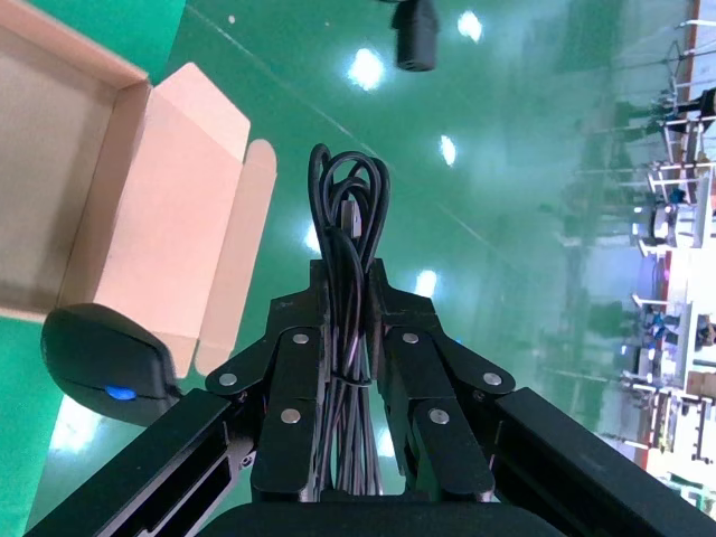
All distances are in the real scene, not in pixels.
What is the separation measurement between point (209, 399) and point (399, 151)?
173.3cm

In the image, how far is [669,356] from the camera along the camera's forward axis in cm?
409.4

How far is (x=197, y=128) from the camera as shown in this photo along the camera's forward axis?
19.16 inches

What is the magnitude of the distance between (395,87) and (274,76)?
1.859 ft

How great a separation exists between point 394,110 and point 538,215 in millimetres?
1273

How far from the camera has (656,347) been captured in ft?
13.641

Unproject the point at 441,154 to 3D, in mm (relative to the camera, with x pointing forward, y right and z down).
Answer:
(1955, 322, -446)

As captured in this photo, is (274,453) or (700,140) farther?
(700,140)

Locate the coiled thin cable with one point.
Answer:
[351,213]

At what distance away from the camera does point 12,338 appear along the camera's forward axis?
38.2 centimetres

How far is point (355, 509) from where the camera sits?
6.6 centimetres

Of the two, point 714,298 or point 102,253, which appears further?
point 714,298

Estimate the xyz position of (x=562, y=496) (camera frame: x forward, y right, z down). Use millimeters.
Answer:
(85, 35, 39)

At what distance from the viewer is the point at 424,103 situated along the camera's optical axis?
186.7 centimetres

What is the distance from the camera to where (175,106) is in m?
0.463

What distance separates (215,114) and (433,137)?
59.51 inches

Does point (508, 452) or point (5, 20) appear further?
point (5, 20)

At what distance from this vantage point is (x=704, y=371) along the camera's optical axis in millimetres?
3977
